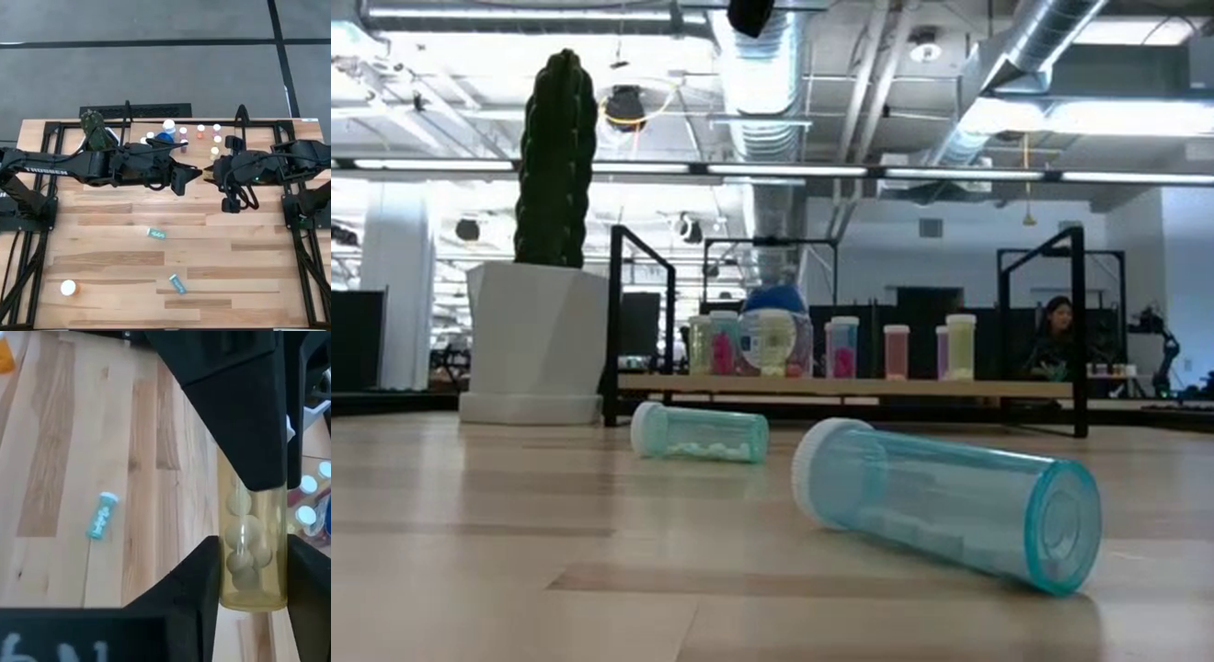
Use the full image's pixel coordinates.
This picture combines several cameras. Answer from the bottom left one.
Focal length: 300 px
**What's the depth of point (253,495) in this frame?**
92 millimeters

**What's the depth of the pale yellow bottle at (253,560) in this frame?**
89 millimeters

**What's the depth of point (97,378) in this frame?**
558 millimeters

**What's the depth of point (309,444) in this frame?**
551 millimeters

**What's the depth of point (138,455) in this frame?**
498 millimeters

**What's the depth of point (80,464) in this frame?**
479 millimeters

